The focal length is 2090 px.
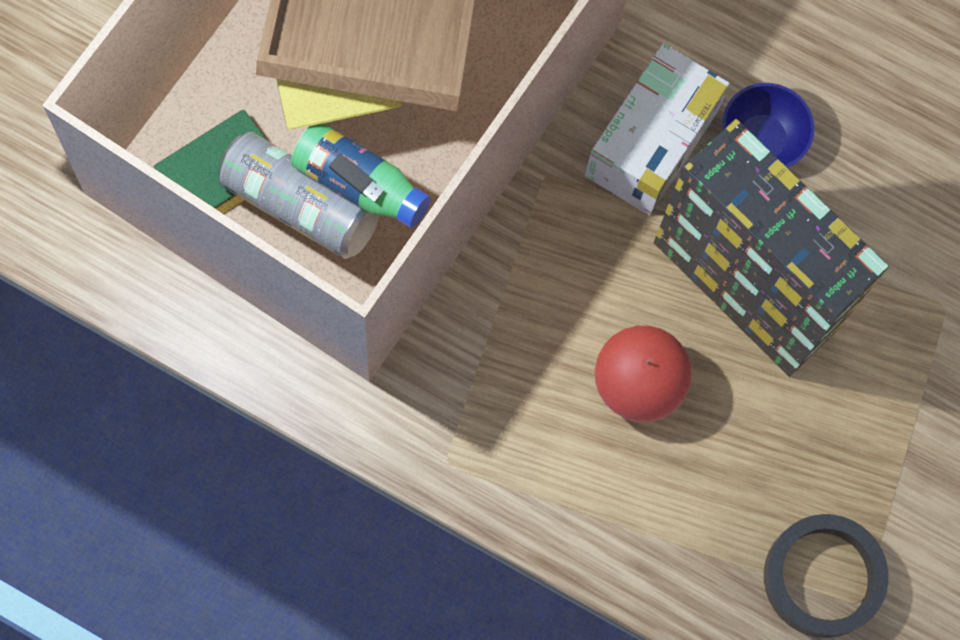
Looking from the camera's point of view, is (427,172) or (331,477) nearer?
(427,172)

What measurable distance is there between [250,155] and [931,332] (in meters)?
0.607

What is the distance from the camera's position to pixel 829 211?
1624 mm

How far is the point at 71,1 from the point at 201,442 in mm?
667

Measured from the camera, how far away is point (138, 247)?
181.2 cm

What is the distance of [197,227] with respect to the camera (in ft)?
5.442

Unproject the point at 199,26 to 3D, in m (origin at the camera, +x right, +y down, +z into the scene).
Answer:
(-0.243, -0.255, 1.815)

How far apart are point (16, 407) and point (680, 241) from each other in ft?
3.102

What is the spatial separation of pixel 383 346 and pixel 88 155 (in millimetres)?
288

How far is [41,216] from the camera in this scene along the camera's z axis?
181.6cm

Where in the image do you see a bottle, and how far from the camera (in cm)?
(382, 173), 169.0 cm

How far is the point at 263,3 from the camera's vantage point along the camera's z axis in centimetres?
187.1

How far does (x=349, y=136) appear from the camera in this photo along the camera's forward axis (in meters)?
1.842

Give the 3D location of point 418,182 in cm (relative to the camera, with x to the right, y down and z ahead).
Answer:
(-5.4, -12.1, 183.3)

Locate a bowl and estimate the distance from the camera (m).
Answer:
[774, 119], 1.859 m

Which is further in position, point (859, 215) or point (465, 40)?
point (859, 215)

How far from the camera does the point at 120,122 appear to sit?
1.776 m

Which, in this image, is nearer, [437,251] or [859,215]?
[437,251]

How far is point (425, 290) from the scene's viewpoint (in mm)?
1771
